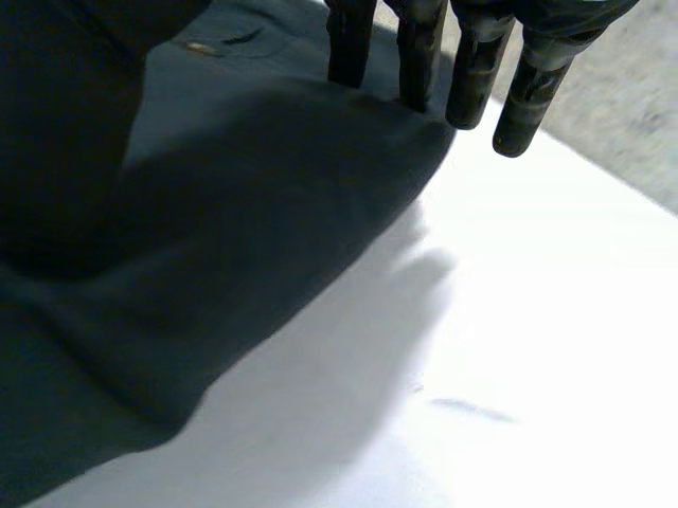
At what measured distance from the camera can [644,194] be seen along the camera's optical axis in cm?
51.7

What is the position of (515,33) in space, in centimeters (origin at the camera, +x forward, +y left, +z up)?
(55.1, -24.0, 29.0)

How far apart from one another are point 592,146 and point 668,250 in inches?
8.14

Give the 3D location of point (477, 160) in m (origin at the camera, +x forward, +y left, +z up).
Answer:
(0.348, -0.118, 0.075)

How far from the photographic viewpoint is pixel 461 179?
0.300 metres

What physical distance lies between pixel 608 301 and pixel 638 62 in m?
0.395

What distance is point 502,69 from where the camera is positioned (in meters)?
0.573

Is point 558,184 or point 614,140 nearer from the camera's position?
point 558,184

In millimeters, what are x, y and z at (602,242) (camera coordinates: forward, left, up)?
(322, -207, 6)

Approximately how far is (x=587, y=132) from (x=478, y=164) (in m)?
0.299

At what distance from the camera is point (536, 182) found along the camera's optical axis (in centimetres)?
36.8

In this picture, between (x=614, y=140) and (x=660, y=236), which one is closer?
(x=660, y=236)

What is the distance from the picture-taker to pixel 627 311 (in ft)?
0.803

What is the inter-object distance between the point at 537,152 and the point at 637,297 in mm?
233

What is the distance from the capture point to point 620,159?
20.54 inches

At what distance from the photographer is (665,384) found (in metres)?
0.206

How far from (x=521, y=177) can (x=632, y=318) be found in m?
0.158

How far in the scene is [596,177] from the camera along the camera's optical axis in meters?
0.484

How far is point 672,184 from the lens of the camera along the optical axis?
497 millimetres

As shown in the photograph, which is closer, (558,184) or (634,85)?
(558,184)
